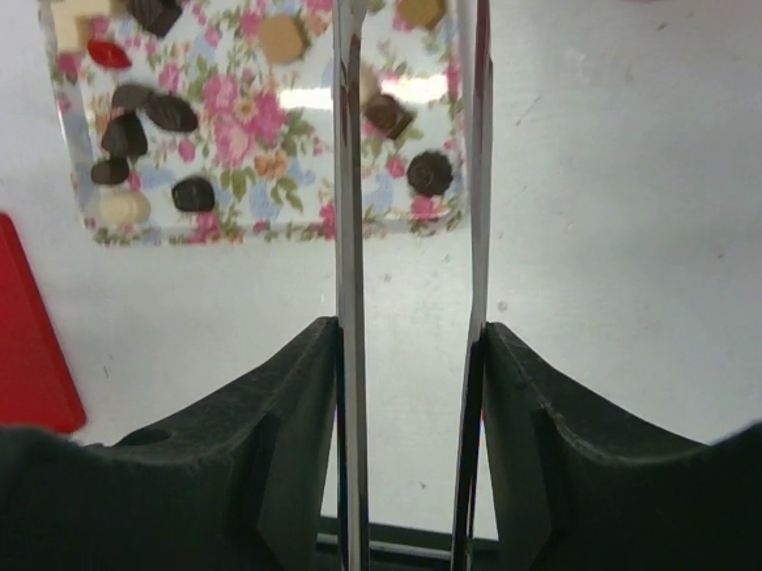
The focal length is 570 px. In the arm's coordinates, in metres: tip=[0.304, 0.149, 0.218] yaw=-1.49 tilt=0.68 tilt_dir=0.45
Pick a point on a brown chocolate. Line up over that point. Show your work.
Brown chocolate: pixel (429, 173)
Where the gripper would land: (510, 206)
Gap right in the picture ≈ -0.048 m
Gap up in the picture ≈ 0.021 m
Picture right, in the arm's axes = (cos(yaw), sin(yaw)) = (cos(-1.49), sin(-1.49)) = (0.081, -0.997)
Picture up, in the arm's axes = (-sin(yaw), cos(yaw)) = (0.997, 0.081)
Move = gap right · picture right + gap up · picture up = -0.048 · (0.081, -0.997) + 0.021 · (0.997, 0.081) = (0.017, 0.050) m
Goal = tip + move = (0.304, 0.149) + (0.017, 0.050) = (0.321, 0.199) m
Distance to move = √(0.017² + 0.050²) = 0.053 m
Lined up already (within 0.02 m)? 0.053 ≥ 0.02, so no
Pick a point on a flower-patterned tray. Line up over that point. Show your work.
Flower-patterned tray: pixel (259, 145)
Where the gripper would land: (510, 206)
Gap right in the picture ≈ -0.170 m
Gap up in the picture ≈ 0.035 m
Picture right, in the arm's axes = (cos(yaw), sin(yaw)) = (cos(-1.49), sin(-1.49)) = (0.081, -0.997)
Picture up, in the arm's axes = (-sin(yaw), cos(yaw)) = (0.997, 0.081)
Move = gap right · picture right + gap up · picture up = -0.170 · (0.081, -0.997) + 0.035 · (0.997, 0.081) = (0.021, 0.172) m
Goal = tip + move = (0.304, 0.149) + (0.021, 0.172) = (0.325, 0.321) m
Distance to move = √(0.021² + 0.172²) = 0.173 m
Lined up already (within 0.02 m)? 0.173 ≥ 0.02, so no
